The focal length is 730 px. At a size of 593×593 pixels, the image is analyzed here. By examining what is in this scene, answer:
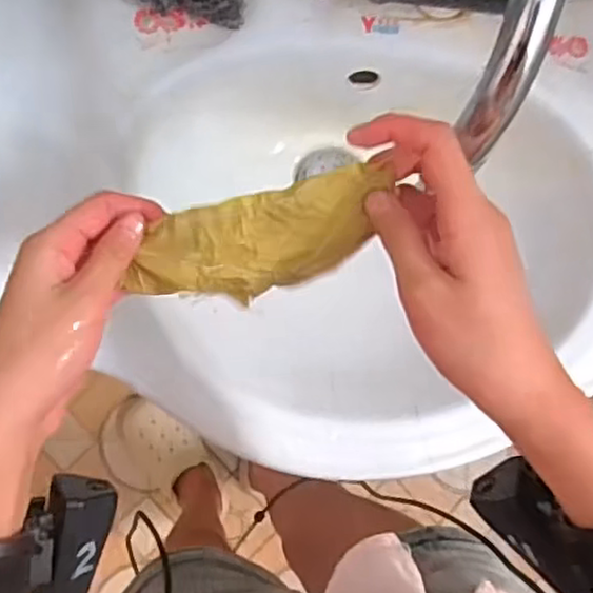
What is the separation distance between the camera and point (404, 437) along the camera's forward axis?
57.4 centimetres

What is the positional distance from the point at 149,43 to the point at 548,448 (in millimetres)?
400

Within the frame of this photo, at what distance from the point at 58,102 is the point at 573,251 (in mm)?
432

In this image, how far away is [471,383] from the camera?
318mm

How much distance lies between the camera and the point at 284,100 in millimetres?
615

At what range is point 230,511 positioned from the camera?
129.7 cm

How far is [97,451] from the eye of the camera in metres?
1.281

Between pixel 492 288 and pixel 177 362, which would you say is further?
pixel 177 362

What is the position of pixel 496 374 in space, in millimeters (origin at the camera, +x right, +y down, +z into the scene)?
(83, 32, 312)

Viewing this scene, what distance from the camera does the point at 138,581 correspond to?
0.577 meters

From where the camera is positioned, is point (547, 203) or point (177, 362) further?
point (547, 203)

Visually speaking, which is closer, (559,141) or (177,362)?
(177,362)

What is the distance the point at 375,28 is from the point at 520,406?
36.8 cm

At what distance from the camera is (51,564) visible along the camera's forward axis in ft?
1.118

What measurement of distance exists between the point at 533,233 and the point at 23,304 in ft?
1.537

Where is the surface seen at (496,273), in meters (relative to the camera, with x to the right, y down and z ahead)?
(0.084, -0.010, 0.312)

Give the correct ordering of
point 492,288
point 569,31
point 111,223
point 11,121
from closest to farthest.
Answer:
point 492,288
point 111,223
point 11,121
point 569,31

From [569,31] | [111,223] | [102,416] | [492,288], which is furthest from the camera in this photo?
[102,416]

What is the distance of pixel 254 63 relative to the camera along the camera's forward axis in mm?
577

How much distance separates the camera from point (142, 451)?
1.246 meters

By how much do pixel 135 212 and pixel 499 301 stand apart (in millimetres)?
176

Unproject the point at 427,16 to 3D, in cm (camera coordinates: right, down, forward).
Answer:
(10.4, -22.4, 58.3)

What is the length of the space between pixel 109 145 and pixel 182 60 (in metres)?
0.089
